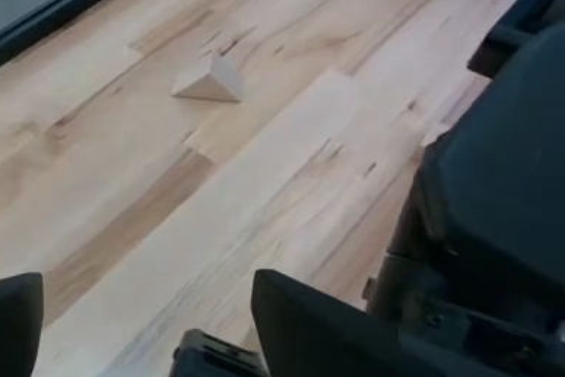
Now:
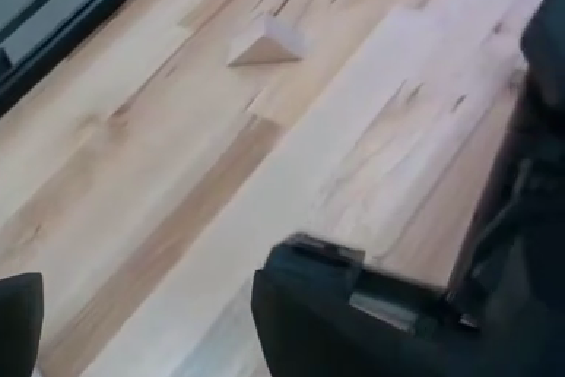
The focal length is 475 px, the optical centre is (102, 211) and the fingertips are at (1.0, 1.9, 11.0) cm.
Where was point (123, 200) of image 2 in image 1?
[50, 215]
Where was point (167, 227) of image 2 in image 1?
[89, 248]
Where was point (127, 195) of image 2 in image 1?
[55, 209]
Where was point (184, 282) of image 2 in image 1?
[100, 306]
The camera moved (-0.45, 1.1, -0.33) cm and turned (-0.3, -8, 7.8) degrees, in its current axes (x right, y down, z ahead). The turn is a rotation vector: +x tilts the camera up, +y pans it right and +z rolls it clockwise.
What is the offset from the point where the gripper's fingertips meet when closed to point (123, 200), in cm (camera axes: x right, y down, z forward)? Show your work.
Match in image 1: (50, 215)
Lens distortion: small
Corrected for the turn = (50, 215) rotated by (0.3, 8, -7.8) degrees = (117, 215)
Parallax in y = 215 − 200 = 15 px
Pixels from centre = 215 − 211 = 4 px
Depth = (focal length × move down − pixels from centre × move ahead) ÷ parallax = (475 × 1.1 − 4 × (-0.33)) ÷ 15 = (522.5 − (-1.32)) ÷ 15 = 523.82 ÷ 15 = 34.9 cm
Right of the camera = (x − centre x) × depth ÷ focal length = (123 − 102) × 34.9 ÷ 475 = 1.5 cm
Down from the camera = (y − centre y) × depth ÷ focal length = (200 − 211) × 34.9 ÷ 475 = -0.8 cm
From the fingertips = (right, down, depth) − fingertips = (1.5, -0.8, 34.9) − (1.0, 1.9, 11.0) = (0.5, -2.7, 23.9) cm
Between the fingers? no
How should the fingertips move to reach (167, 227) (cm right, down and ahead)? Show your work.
Match in image 1: (89, 248)
Lens distortion: small
Corrected for the turn = (89, 248) rotated by (0.3, 8, -7.8) degrees = (160, 243)
Parallax in y = 243 − 227 = 16 px
Pixels from centre = 243 − 211 = 32 px
Depth = (focal length × move down − pixels from centre × move ahead) ÷ parallax = (475 × 1.1 − 32 × (-0.33)) ÷ 16 = (522.5 − (-10.56)) ÷ 16 = 533.06 ÷ 16 = 33.3 cm
Right of the camera = (x − centre x) × depth ÷ focal length = (167 − 102) × 33.3 ÷ 475 = 4.6 cm
Down from the camera = (y − centre y) × depth ÷ focal length = (227 − 211) × 33.3 ÷ 475 = 1.1 cm
From the fingertips = (right, down, depth) − fingertips = (4.6, 1.1, 33.3) − (1.0, 1.9, 11.0) = (3.6, -0.8, 22.3) cm
Between the fingers? no
